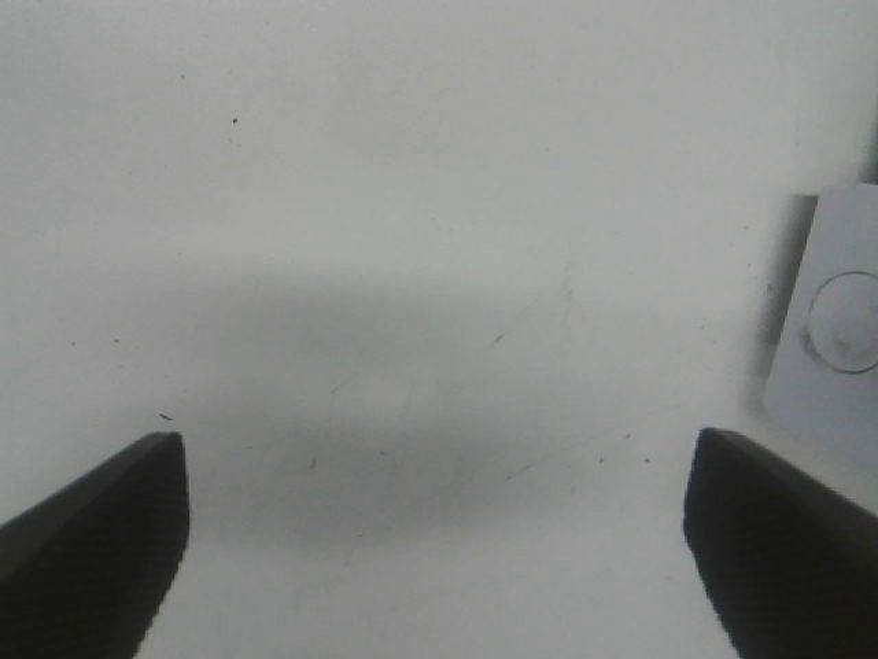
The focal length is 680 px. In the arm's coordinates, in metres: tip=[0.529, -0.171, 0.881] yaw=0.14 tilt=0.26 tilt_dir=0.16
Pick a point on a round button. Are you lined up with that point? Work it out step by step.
Round button: at (843, 319)
Where the gripper would land: (333, 267)
Offset right in the image: about 0.177 m
Offset up in the image: about -0.020 m
Image right, in the arm's axes = (cos(yaw), sin(yaw)) = (cos(0.14), sin(0.14)) = (0.990, 0.140)
Image up, in the arm's axes = (-sin(yaw), cos(yaw)) = (-0.140, 0.990)
Move = offset right * image right + offset up * image up = 0.177 * (0.990, 0.140) + (-0.020) * (-0.140, 0.990) = (0.178, 0.005) m
New position = tip + move = (0.529, -0.171) + (0.178, 0.005) = (0.707, -0.166) m
Length of the move = sqrt(0.178^2 + 0.005^2) = 0.178 m
Lined up (within 0.02 m)? 0.178 >= 0.02, so no
